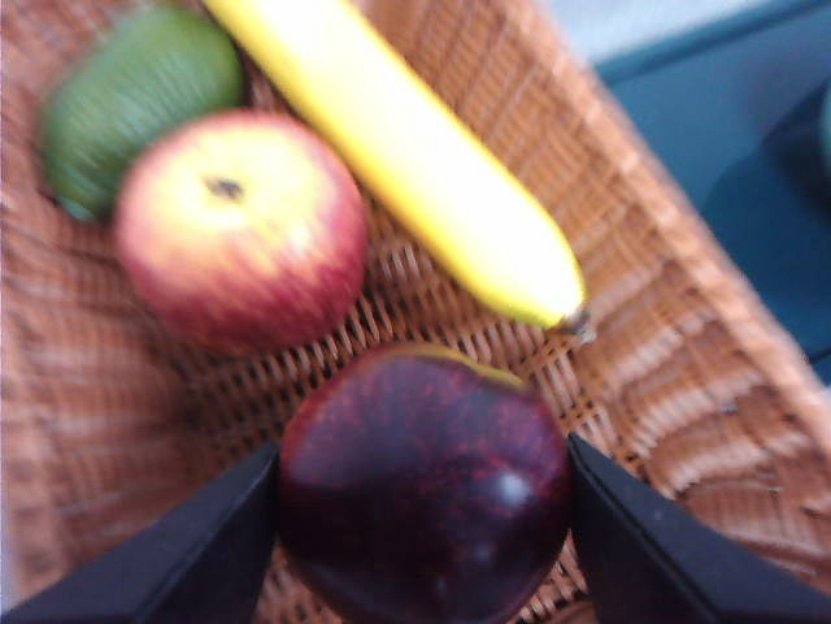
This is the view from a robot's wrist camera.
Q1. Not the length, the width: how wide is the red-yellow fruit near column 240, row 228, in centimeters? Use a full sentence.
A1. The red-yellow fruit near column 240, row 228 is roughly 6.7 centimeters across.

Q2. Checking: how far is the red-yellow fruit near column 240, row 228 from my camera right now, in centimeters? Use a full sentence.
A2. In camera coordinates, the red-yellow fruit near column 240, row 228 has a depth of 15.3 centimeters.

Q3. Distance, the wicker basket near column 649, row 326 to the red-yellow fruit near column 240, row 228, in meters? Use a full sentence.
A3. The distance of the wicker basket near column 649, row 326 from the red-yellow fruit near column 240, row 228 is about 0.122 meters.

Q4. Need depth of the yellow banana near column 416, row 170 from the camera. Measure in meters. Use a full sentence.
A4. Measured from the camera, the yellow banana near column 416, row 170 is 0.193 meters away.

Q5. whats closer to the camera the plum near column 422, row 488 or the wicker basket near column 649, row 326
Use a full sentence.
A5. Comparing the plum near column 422, row 488 and the wicker basket near column 649, row 326, the smaller distance from the camera belongs to the plum.

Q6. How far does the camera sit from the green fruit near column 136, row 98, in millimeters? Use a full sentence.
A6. Measured from the camera, the green fruit near column 136, row 98 is 188 millimeters away.

